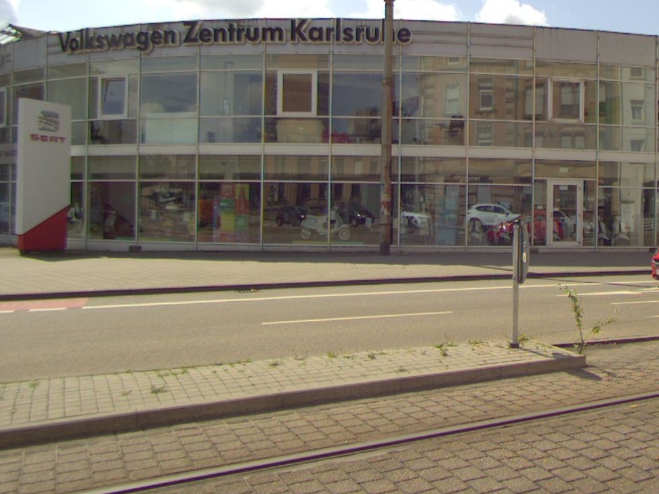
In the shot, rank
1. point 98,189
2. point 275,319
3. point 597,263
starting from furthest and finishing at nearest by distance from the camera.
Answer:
point 98,189 > point 597,263 > point 275,319

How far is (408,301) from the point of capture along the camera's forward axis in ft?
36.2

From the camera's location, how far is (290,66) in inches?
841

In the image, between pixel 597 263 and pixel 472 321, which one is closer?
pixel 472 321

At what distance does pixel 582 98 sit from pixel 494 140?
570cm

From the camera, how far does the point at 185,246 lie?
22.2m

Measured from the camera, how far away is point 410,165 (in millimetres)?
22255

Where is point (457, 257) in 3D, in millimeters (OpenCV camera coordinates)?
(3500, 284, 17966)

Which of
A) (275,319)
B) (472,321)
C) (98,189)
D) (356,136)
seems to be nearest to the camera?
(472,321)

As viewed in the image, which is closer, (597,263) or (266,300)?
(266,300)

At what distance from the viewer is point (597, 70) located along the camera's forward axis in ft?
72.4

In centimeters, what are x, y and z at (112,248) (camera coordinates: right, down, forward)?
(-666, 1, 2234)

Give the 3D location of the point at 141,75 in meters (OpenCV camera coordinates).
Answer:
(-7.09, -6.37, 26.79)

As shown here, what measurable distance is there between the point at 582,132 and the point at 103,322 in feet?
54.6

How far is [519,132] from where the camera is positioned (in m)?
20.8

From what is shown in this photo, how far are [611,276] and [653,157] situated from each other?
8.77 m

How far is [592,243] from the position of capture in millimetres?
21143

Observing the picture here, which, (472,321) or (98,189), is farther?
(98,189)

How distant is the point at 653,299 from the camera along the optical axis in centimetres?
1057

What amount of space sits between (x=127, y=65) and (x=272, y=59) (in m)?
5.57

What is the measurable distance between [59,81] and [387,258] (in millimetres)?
15013

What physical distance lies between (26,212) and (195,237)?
5.09 meters

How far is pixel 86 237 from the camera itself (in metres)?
24.3
